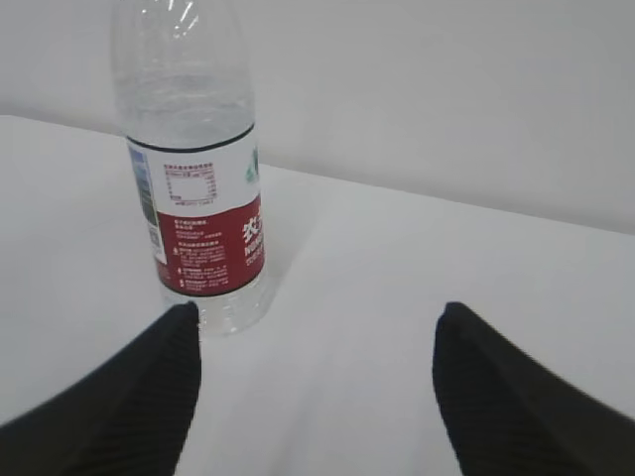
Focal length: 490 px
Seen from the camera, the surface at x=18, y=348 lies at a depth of 0.279 m.
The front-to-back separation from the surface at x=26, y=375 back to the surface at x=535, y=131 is 0.119 m.
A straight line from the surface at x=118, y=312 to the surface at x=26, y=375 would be 0.058 m long.
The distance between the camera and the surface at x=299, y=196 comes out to 0.421 m.
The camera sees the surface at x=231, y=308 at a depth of 0.273 m.
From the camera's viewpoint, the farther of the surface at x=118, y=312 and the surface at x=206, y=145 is the surface at x=118, y=312.
